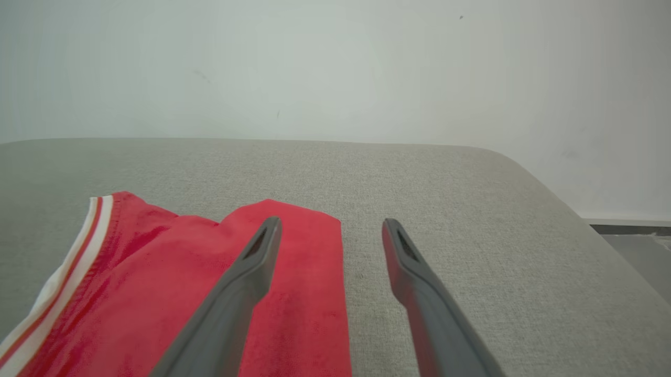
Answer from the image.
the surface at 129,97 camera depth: 61.8 centimetres.
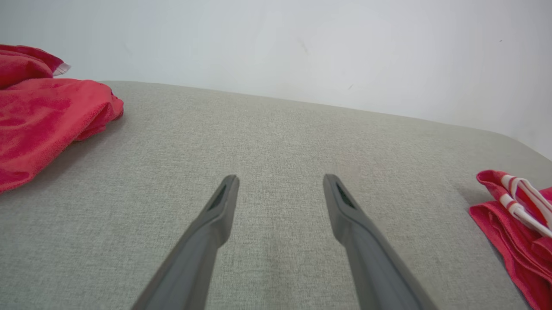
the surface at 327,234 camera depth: 17.9 centimetres.
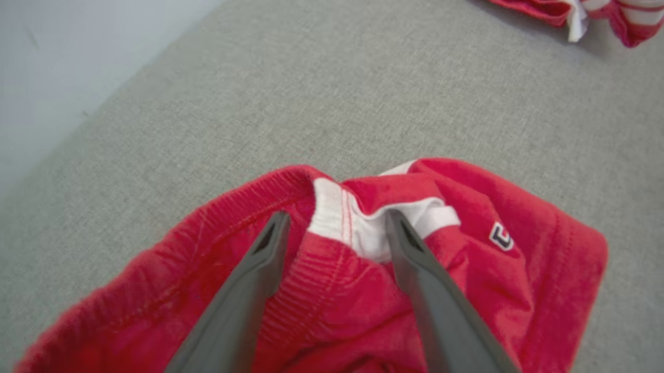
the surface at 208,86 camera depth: 18.1 centimetres.
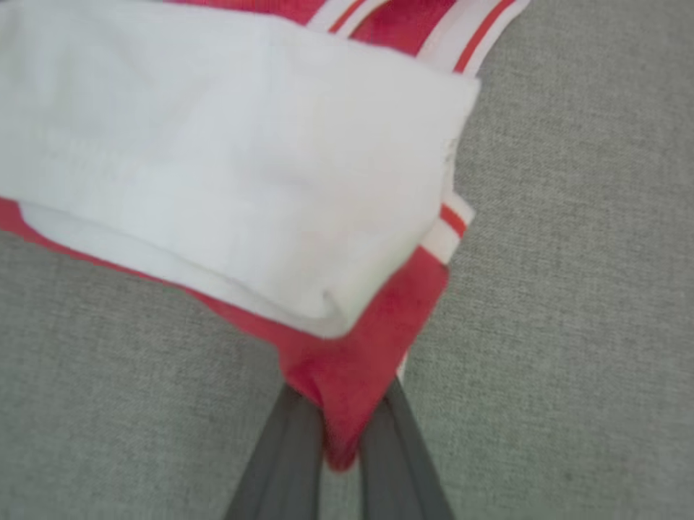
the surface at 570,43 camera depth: 13.4 centimetres.
